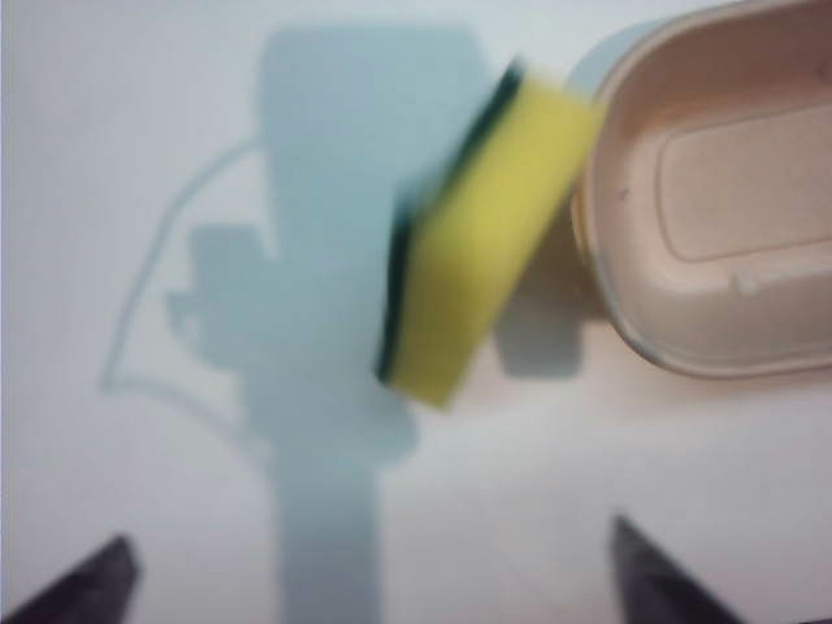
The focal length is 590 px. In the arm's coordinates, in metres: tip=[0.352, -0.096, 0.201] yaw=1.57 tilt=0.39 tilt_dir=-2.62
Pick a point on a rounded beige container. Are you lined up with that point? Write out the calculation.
Rounded beige container: pixel (703, 215)
Where the gripper would land: (484, 339)
Gap right in the picture ~ 0.083 m
Gap up in the picture ~ 0.055 m
Picture right, in the arm's axes = (cos(yaw), sin(yaw)) = (cos(1.57), sin(1.57)) = (0.001, 1.000)
Picture up, in the arm's axes = (-sin(yaw), cos(yaw)) = (-1.000, 0.001)
Move = gap right * picture right + gap up * picture up = 0.083 * (0.001, 1.000) + 0.055 * (-1.000, 0.001) = (-0.055, 0.083) m
Goal = tip + move = (0.352, -0.096) + (-0.055, 0.083) = (0.297, -0.013) m
Distance to move = sqrt((-0.055)**2 + 0.083**2) = 0.100 m
Lined up (within 0.02 m)? 0.100 >= 0.02, so no
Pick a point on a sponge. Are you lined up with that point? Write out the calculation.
Sponge: pixel (463, 246)
Where the gripper would land: (484, 339)
Gap right in the picture ~ 0.006 m (measured in the arm's xy plane; from this camera angle, the point appears left of the landing spot)
Gap up in the picture ~ 0.046 m
Picture right, in the arm's axes = (cos(yaw), sin(yaw)) = (cos(1.57), sin(1.57)) = (0.001, 1.000)
Picture up, in the arm's axes = (-sin(yaw), cos(yaw)) = (-1.000, 0.001)
Move = gap right * picture right + gap up * picture up = 0.006 * (0.001, 1.000) + 0.046 * (-1.000, 0.001) = (-0.046, 0.006) m
Goal = tip + move = (0.352, -0.096) + (-0.046, 0.006) = (0.306, -0.090) m
Distance to move = sqrt((-0.046)**2 + 0.006**2) = 0.046 m
Lined up (within 0.02 m)? 0.046 >= 0.02, so no
